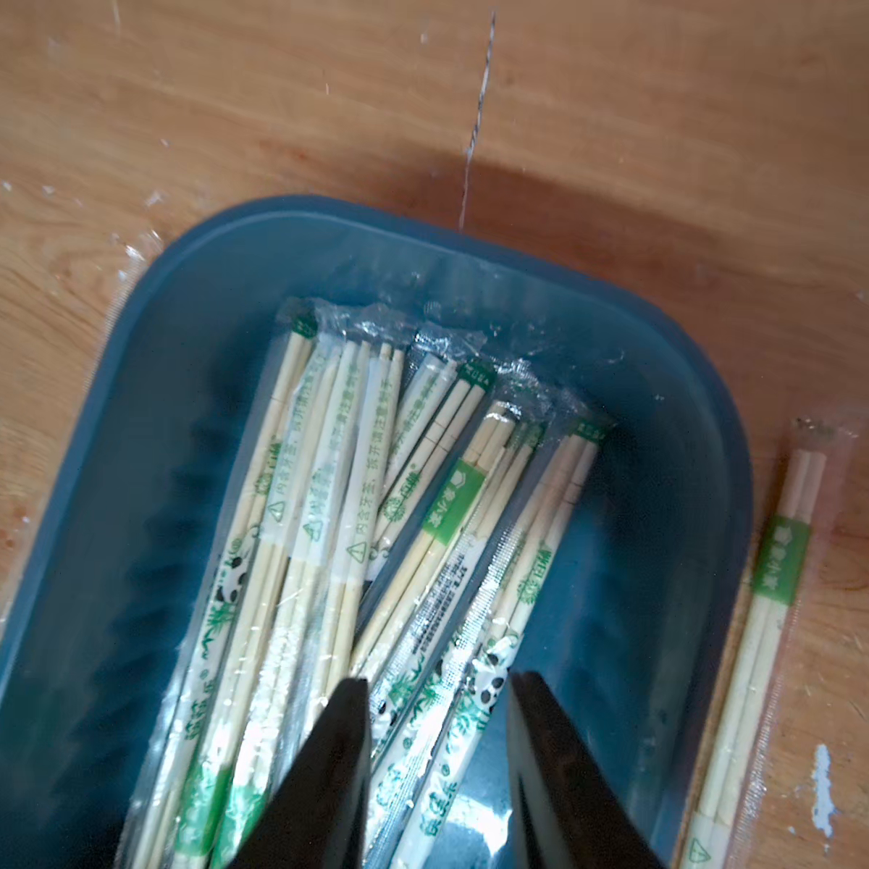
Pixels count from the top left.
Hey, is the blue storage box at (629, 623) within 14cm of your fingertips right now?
Yes.
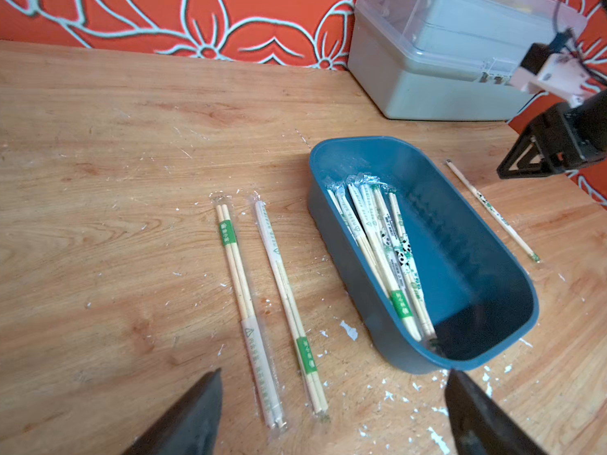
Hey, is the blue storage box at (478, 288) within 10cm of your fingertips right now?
No.
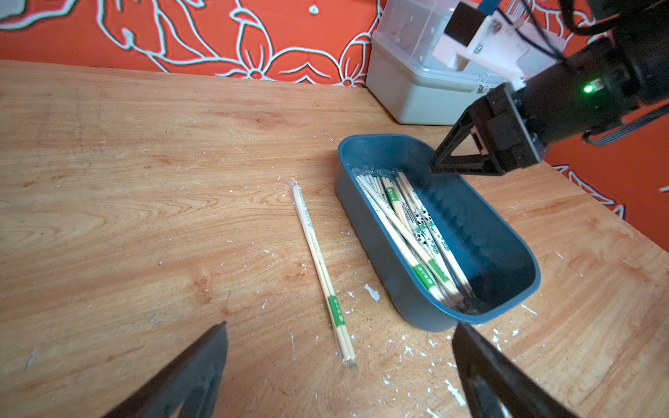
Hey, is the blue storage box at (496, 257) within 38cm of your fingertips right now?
Yes.
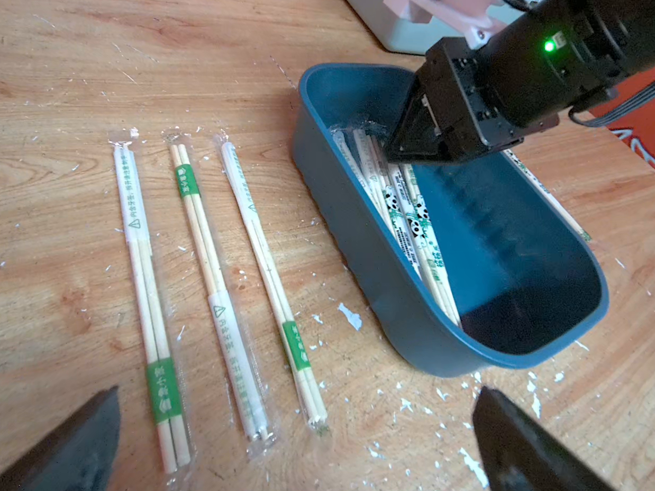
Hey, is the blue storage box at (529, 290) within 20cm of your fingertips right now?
No.
